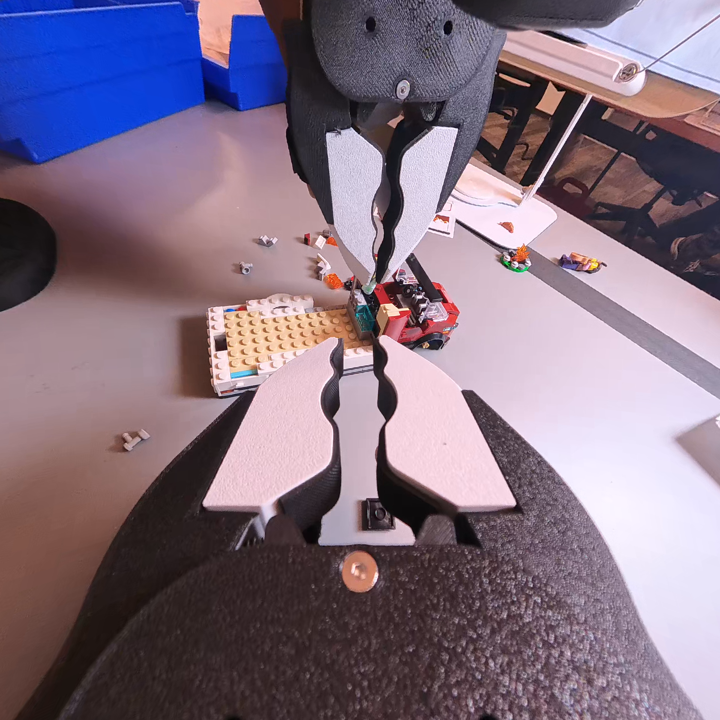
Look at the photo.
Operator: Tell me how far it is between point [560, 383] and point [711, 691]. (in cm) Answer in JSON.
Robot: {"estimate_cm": 17.9}
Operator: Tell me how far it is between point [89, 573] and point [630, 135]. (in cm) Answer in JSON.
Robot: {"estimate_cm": 187.8}
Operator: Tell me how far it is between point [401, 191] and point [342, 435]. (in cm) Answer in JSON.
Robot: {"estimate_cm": 14.6}
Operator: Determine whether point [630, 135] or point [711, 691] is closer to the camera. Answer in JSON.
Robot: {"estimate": "point [711, 691]"}
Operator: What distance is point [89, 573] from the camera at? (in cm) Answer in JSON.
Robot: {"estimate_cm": 13.8}
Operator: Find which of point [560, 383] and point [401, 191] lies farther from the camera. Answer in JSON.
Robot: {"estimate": "point [560, 383]"}
